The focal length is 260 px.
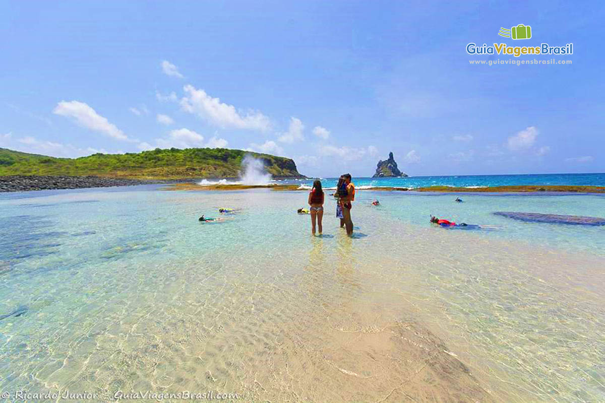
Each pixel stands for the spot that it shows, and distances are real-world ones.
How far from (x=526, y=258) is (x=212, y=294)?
11.0 meters

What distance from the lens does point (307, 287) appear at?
7.18m

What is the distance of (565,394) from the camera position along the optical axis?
3516mm

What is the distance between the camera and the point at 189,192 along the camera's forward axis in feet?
169

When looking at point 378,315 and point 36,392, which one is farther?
point 378,315

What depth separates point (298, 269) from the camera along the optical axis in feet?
28.2

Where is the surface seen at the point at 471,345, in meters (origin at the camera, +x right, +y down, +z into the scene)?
(2.99, 2.54, 4.55)

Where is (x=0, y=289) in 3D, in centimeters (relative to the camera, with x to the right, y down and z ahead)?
(-839, 246, 715)

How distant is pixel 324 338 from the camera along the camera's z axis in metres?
4.78

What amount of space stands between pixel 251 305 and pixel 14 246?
13.0 m

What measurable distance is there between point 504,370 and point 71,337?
25.0ft

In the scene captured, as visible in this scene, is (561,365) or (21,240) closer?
(561,365)

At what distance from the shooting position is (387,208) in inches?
1033

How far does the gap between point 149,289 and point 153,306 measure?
1.12 m

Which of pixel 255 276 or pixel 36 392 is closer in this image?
pixel 36 392

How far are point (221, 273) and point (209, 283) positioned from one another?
82 centimetres

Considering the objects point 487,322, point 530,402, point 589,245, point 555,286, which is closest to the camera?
point 530,402

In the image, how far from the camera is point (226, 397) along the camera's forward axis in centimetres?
354

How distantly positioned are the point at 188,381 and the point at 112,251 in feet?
31.2

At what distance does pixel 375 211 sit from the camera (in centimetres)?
2375

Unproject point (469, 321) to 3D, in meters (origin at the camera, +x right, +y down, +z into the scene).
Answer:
(3.47, 2.48, 5.34)

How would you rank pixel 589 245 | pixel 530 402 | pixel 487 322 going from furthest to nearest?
1. pixel 589 245
2. pixel 487 322
3. pixel 530 402

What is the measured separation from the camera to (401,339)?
15.6 feet
